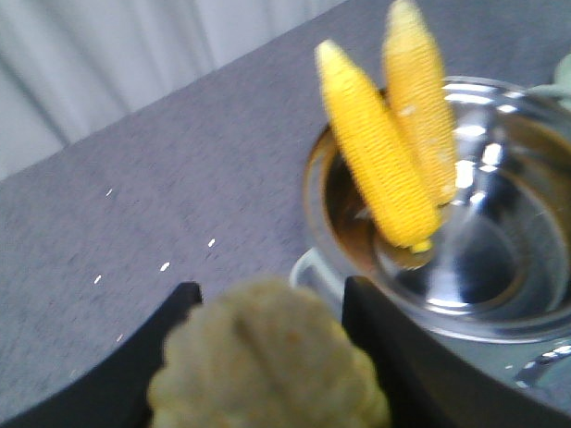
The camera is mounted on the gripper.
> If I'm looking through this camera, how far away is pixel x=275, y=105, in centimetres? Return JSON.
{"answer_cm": 62.3}
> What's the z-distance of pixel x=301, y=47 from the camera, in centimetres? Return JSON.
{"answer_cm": 69.3}
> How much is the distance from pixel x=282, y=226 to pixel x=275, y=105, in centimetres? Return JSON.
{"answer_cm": 19.8}
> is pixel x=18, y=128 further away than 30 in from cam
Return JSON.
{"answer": false}
